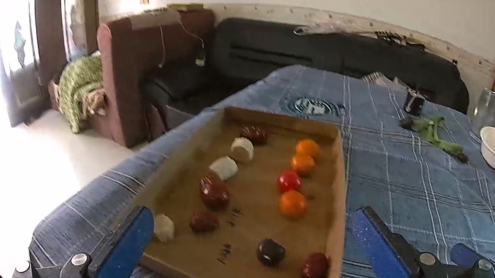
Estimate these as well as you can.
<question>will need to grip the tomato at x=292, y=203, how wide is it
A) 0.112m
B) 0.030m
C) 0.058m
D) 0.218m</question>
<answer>B)</answer>
